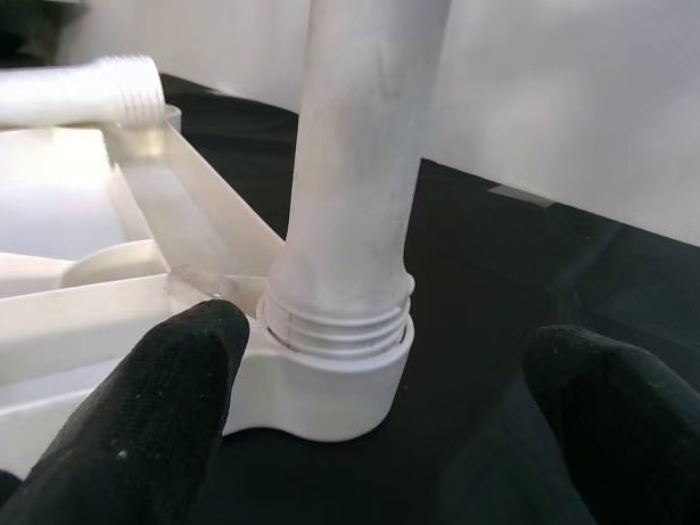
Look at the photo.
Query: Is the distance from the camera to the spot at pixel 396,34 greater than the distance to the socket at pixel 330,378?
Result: no
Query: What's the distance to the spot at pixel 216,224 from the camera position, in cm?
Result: 27.9 cm
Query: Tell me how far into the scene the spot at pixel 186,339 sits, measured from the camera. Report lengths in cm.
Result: 7.3 cm
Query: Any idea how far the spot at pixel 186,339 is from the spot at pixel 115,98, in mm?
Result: 309 mm
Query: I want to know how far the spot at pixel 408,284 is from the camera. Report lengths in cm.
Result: 15.4 cm
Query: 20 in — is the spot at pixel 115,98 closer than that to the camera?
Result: yes
